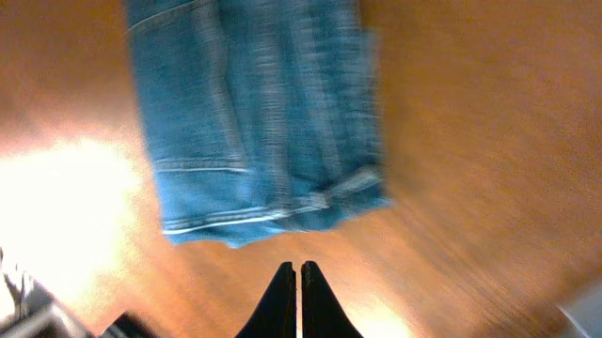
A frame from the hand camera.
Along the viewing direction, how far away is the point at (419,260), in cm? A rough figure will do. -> Depth: 31 centimeters.
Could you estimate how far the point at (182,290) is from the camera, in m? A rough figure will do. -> About 0.36 meters from the camera.
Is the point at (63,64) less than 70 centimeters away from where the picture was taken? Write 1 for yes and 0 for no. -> 1
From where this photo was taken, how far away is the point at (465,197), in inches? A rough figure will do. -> It's 12 inches away.
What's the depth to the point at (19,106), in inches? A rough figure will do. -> It's about 14 inches away.
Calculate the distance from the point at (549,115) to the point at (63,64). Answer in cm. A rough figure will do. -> ~49 centimeters
